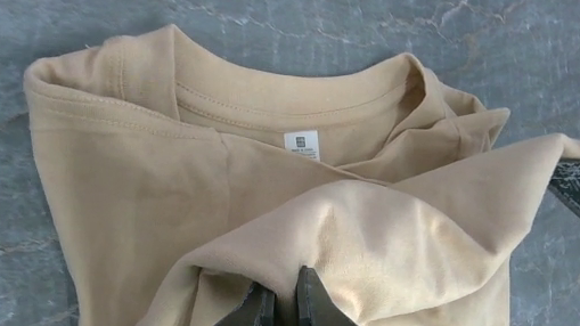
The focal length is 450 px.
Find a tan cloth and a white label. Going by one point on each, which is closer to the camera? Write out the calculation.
Tan cloth: at (180, 201), depth ≈ 21.0 cm
White label: at (300, 141), depth ≈ 25.2 cm
Compare the depths: 21.0 < 25.2
Closer to the camera: tan cloth
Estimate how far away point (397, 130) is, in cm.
28.4
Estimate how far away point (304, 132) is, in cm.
25.4
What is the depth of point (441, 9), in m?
0.31
